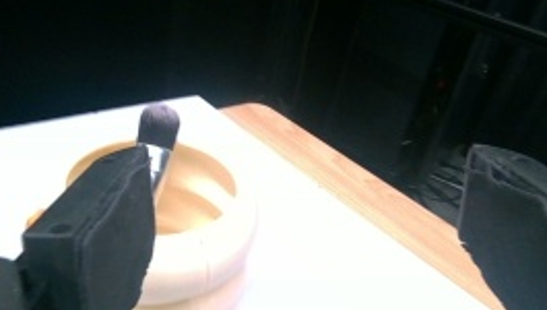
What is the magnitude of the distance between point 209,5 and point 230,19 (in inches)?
3.50

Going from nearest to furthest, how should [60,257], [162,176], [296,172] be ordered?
[60,257], [162,176], [296,172]

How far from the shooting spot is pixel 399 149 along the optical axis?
5.116 feet

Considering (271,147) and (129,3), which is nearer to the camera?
(271,147)

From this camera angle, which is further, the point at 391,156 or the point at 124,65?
the point at 391,156

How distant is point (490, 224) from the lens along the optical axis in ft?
0.28

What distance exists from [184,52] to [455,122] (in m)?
0.90

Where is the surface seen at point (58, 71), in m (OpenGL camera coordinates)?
(-0.460, 0.179, -0.949)

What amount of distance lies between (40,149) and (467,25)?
94.7 centimetres

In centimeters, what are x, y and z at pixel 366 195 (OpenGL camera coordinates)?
(9.4, -4.0, -45.6)

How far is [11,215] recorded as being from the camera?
30.8 cm

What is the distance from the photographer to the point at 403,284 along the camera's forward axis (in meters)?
0.33

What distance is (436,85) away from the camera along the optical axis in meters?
1.45

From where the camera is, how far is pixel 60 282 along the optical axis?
0.211ft

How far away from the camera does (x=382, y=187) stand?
0.47 m

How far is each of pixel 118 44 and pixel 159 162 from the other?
88.1cm

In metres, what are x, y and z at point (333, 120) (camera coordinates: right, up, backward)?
(0.205, 0.118, -1.548)

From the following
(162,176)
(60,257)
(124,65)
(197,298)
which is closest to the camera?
(60,257)

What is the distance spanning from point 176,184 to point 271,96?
4.015 ft

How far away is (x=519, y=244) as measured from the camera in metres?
0.08

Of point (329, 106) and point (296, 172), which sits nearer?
point (296, 172)

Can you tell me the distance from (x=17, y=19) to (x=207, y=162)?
78.6cm

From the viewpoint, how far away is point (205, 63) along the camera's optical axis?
124.6 cm
